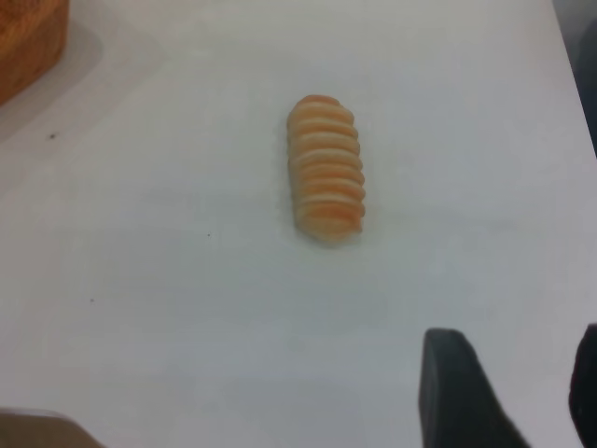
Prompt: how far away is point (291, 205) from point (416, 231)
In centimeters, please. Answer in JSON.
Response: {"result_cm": 10.9}

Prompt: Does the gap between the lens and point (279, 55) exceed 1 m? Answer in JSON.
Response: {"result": false}

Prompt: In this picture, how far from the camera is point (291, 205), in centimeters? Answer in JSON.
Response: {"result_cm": 49.2}

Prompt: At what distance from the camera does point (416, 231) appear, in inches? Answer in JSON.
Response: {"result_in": 19.2}

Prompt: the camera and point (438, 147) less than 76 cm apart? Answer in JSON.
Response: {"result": true}

